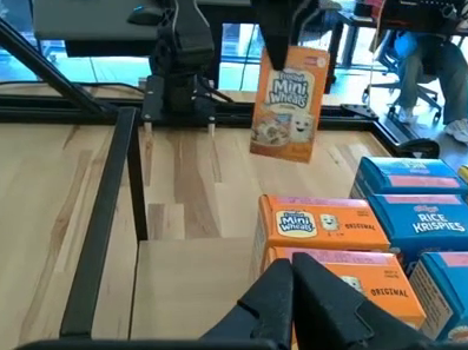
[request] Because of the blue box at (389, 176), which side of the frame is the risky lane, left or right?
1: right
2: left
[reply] 1
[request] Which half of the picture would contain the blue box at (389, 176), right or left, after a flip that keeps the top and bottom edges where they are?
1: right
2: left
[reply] 2
